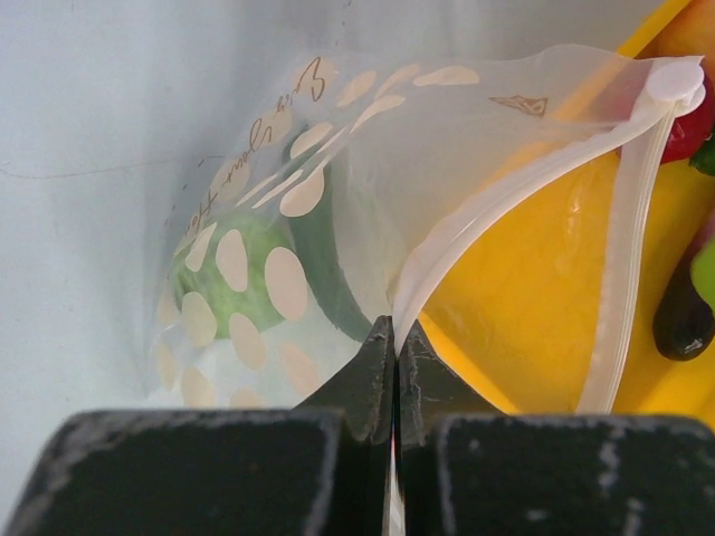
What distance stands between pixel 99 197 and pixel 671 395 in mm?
443

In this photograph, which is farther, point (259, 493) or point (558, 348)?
point (558, 348)

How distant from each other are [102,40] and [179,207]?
0.118 m

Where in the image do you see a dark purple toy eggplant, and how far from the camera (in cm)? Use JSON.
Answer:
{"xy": [687, 318], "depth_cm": 33.5}

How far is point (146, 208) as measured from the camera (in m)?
0.330

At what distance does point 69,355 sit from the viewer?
12.70 inches

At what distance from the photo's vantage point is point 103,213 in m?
0.326

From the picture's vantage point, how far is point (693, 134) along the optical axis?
309 millimetres

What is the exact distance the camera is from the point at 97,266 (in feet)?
1.067

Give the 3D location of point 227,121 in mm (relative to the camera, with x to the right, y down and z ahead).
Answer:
(-87, -100, 336)

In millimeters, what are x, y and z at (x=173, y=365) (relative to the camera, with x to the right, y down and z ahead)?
(-117, 63, 322)

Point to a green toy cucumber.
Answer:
(324,262)

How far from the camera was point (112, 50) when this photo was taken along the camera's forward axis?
0.329m

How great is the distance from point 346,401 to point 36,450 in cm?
32.0

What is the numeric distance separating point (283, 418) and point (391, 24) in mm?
370

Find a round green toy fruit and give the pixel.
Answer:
(223,279)

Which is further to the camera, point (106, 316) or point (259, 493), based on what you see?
point (106, 316)

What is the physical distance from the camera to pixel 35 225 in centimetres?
32.2

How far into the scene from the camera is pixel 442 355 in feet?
0.946

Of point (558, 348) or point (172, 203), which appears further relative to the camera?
point (558, 348)

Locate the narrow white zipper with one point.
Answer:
(620, 257)
